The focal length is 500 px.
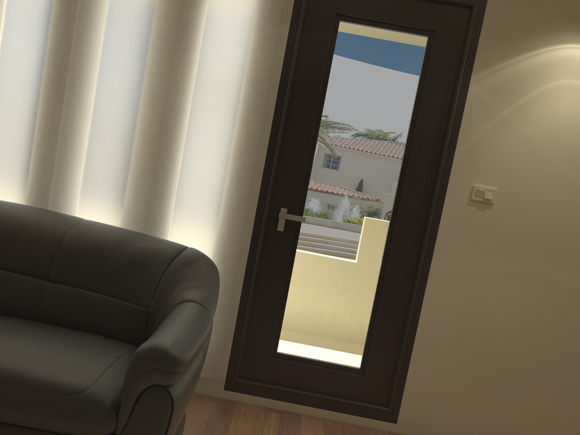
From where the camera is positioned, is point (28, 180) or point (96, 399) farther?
point (28, 180)

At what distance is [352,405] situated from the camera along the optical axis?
2.87 m

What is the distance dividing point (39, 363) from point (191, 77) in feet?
5.28

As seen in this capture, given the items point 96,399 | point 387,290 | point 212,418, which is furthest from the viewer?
point 387,290

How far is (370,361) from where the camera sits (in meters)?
2.87

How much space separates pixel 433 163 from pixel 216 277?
4.37 feet

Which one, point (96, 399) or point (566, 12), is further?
point (566, 12)

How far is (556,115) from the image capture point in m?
2.70

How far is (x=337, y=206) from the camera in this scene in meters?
2.84

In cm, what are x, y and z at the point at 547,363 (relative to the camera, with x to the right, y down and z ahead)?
(144, 82, 281)

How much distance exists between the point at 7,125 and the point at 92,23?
0.74 meters

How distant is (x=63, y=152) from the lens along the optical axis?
2795 millimetres

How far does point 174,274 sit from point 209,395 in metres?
0.87

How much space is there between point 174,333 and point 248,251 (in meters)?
0.92

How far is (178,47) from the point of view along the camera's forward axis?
8.94 ft

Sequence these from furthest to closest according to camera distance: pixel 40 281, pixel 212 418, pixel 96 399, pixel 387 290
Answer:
pixel 387 290 → pixel 212 418 → pixel 40 281 → pixel 96 399

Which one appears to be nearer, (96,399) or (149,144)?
(96,399)

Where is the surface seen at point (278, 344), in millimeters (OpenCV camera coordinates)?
(-64, 735, 2916)

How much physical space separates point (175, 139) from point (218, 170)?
0.29 metres

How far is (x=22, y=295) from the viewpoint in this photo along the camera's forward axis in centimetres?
240

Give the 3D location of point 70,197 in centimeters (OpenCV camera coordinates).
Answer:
(-123, -11, 281)

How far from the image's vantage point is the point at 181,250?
8.47 ft

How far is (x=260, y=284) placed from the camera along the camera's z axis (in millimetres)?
2857
